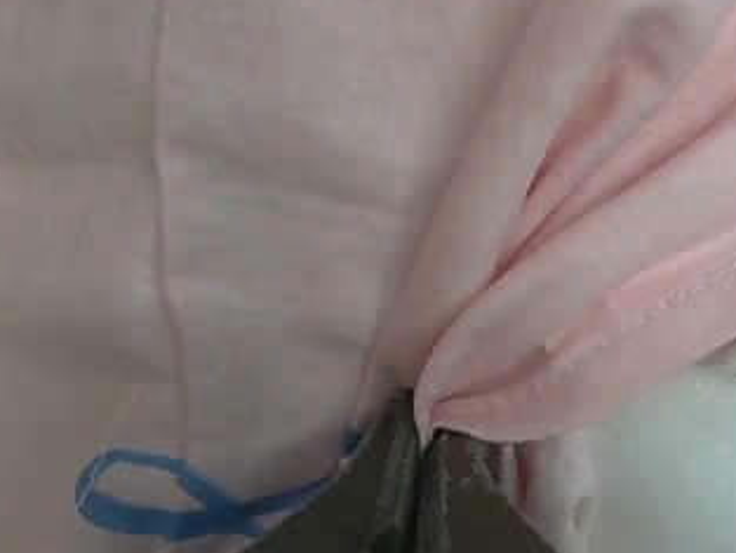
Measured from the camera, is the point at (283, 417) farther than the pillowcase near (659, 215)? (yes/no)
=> Yes.
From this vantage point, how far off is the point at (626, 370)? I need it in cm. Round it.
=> About 12 centimeters.
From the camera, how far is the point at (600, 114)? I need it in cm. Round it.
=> About 12 centimeters.
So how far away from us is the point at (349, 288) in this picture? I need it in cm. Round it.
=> About 14 centimeters.
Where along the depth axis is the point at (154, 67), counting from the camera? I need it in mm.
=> About 146 millimeters.
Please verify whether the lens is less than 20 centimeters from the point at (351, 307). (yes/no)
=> Yes.
